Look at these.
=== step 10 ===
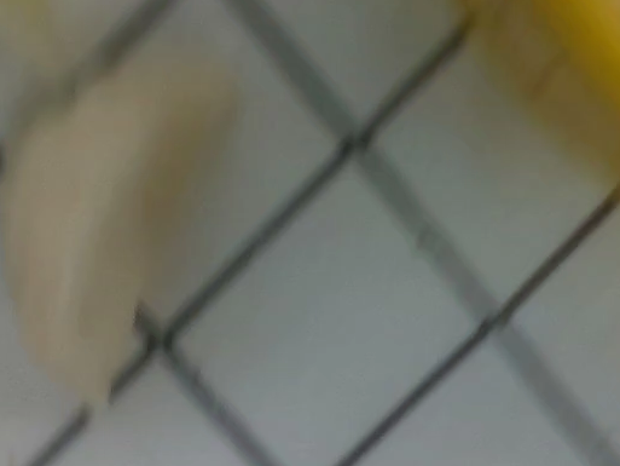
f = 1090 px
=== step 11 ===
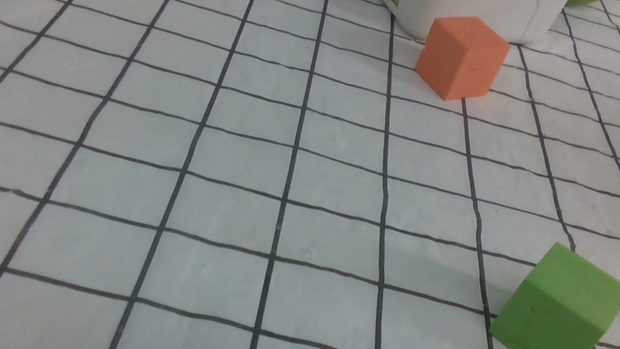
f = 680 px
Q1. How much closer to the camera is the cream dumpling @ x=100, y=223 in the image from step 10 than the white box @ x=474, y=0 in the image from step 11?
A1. 24.8 cm

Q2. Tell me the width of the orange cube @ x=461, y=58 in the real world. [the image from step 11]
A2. 4.6 cm

